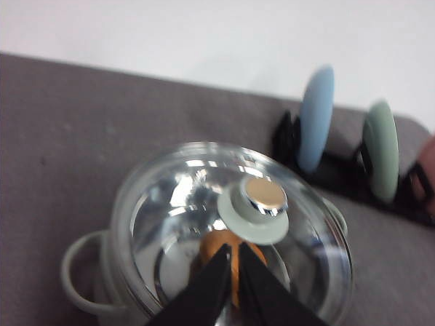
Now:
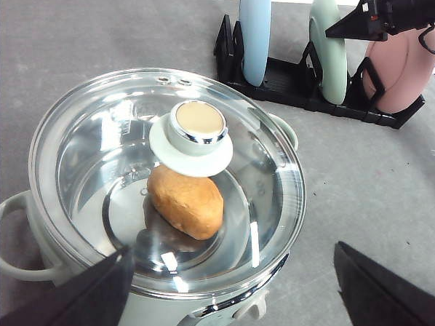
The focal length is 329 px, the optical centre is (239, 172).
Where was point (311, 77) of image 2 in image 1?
[362, 172]
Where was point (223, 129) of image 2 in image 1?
[283, 204]
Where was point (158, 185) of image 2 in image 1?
[211, 246]
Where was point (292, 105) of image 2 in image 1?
[339, 195]
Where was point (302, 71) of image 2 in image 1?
[353, 166]
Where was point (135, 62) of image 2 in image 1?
[203, 138]
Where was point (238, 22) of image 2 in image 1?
[298, 119]
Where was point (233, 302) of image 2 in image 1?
out of view
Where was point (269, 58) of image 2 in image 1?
[324, 151]
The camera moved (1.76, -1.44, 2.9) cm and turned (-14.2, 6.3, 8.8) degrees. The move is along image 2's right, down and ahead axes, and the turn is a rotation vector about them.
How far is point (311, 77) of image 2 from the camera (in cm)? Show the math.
Same point in image 1: (362, 172)
Lens distortion: small
Corrected for the turn = (362, 172) rotated by (14.2, -6.3, -8.8) degrees = (318, 74)
Shift in x = 318 − 311 = 7 px, too small to triangulate
Depth ≈ 66.1 cm
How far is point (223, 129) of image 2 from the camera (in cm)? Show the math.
Same point in image 1: (283, 204)
Lens distortion: small
Corrected for the turn = (283, 204) rotated by (14.2, -6.3, -8.8) degrees = (245, 118)
Shift in x = 245 − 223 = 22 px
Pixels from centre = 245 − 239 = 6 px
Depth = (focal length × move right − pixels from centre × move ahead) / shift = (329 × 1.76 − 6 × 2.9) / 22 = (579.04 − 17.4) / 22 = 561.64 / 22 = 25.5 cm
